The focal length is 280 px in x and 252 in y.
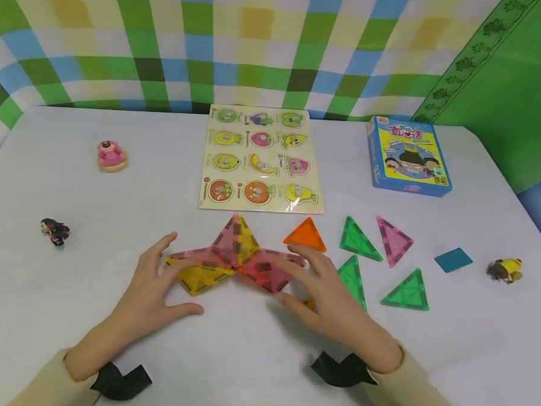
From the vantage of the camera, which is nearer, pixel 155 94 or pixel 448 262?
pixel 448 262

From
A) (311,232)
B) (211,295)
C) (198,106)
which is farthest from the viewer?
(198,106)

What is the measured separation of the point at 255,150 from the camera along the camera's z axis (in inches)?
22.19

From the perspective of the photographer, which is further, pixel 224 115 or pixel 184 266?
pixel 224 115

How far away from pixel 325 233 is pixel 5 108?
66.4 cm

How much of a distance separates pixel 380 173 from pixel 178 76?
1.513ft

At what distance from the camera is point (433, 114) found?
69.0 cm

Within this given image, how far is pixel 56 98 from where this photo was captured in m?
0.56

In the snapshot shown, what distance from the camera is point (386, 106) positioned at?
66.1 cm

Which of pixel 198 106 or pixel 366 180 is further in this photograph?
pixel 198 106

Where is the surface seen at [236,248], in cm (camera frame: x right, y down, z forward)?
(-5.0, 7.2, 40.3)

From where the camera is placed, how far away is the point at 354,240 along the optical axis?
0.49 m

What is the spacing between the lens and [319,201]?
52.1cm

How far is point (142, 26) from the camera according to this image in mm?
469

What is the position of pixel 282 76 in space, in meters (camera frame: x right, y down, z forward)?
(0.023, -0.279, 0.561)

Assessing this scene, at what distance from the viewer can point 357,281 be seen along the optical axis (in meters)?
0.45

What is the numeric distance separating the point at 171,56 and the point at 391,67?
0.43 metres

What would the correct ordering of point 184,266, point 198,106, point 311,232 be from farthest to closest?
point 198,106
point 311,232
point 184,266

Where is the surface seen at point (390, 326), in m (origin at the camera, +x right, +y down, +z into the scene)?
(0.167, 0.192, 0.418)

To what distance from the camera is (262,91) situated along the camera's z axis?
0.61 meters

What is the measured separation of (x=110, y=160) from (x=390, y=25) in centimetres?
54.5

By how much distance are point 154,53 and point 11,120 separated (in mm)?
328

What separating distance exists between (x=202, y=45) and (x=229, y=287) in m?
0.48
